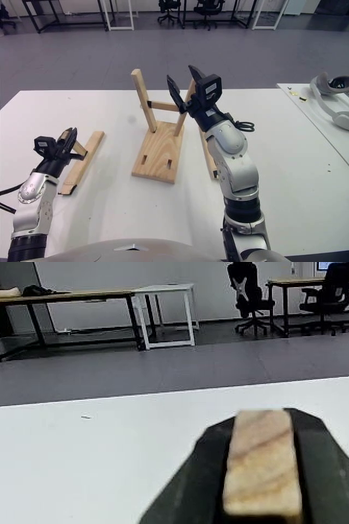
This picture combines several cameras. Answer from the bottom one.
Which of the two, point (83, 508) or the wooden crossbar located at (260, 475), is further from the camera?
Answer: point (83, 508)
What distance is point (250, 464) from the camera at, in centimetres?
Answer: 6.4
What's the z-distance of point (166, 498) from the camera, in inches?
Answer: 2.5
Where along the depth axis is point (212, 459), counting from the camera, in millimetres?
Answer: 69
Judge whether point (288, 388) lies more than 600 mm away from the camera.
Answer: no
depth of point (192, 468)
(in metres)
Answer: 0.068
